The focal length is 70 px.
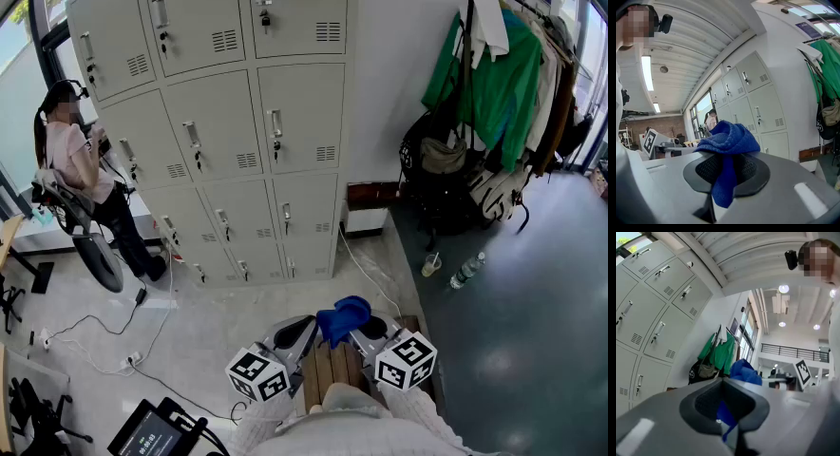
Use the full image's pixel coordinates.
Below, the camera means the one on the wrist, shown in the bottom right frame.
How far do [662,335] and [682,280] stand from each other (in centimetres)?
54.9

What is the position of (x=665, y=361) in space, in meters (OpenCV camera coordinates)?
(-0.521, 0.153, 0.480)

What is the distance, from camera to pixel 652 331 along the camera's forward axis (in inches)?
14.85

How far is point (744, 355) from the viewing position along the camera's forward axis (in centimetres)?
401.8

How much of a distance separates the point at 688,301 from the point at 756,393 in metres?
0.786

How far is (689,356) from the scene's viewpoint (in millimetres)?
1114

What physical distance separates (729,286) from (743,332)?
83.55 inches

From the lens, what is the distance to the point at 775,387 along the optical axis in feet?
0.391

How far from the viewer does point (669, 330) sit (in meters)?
0.489

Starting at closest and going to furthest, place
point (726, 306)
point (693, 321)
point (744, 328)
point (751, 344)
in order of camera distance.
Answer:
point (693, 321) → point (726, 306) → point (744, 328) → point (751, 344)

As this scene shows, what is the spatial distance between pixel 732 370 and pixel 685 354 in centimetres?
114.1

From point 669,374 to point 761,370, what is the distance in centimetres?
708.9

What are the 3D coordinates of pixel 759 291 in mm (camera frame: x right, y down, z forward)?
(1757, -2786, 3318)

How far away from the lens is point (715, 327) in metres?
1.556

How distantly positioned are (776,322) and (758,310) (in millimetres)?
2051

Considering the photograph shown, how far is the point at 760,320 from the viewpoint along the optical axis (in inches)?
195.27

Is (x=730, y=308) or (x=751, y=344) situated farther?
(x=751, y=344)

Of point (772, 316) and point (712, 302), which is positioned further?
point (772, 316)

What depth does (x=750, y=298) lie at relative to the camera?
11.880 ft

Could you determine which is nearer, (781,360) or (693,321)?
(693,321)

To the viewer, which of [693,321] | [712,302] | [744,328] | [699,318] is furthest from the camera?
[744,328]

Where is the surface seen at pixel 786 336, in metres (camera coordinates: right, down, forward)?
(4.610, -0.583, 5.057)

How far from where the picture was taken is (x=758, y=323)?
17.337 feet
